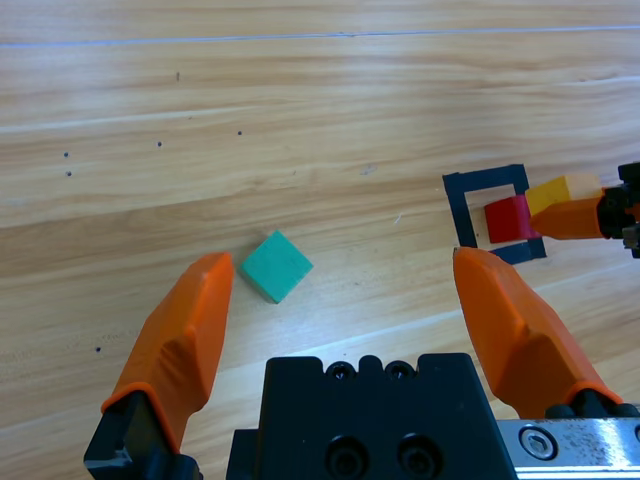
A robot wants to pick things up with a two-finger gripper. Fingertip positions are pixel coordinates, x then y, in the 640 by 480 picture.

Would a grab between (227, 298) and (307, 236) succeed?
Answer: Yes

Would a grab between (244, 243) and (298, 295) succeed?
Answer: Yes

